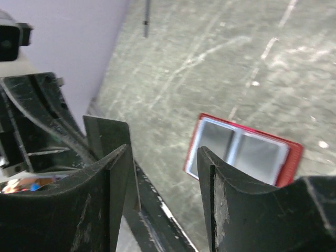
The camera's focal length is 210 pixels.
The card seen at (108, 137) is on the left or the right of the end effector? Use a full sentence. In the photo, the card seen at (108, 137) is found to the left of the gripper.
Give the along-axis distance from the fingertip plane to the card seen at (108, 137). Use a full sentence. Along where the gripper points, the separation between its tips and the card seen at (108, 137) is 1.7 centimetres.
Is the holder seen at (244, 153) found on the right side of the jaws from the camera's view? Yes.
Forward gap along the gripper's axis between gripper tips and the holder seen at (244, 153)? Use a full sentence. The remaining forward travel before the fingers are even with the holder seen at (244, 153) is 6.0 centimetres.
